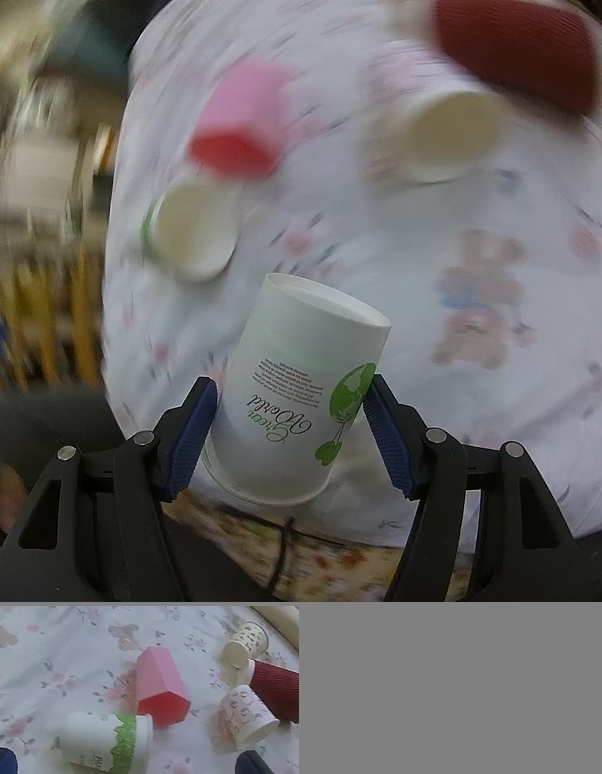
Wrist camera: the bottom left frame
camera to the small patterned cup located at (246,643) distance pls
Report lengths in inches. 15.9 inches
Between the pink cup located at (160,687) and the red ribbed cup located at (283,690), what's closest to the camera? the pink cup
Taking depth into account, what's the distance between the red ribbed cup located at (283,690) and the small patterned cup located at (246,643)? Report lengths in inches. 4.1 inches
Let me know the length of the pink cup located at (160,687). Report lengths in inches. 4.1 inches
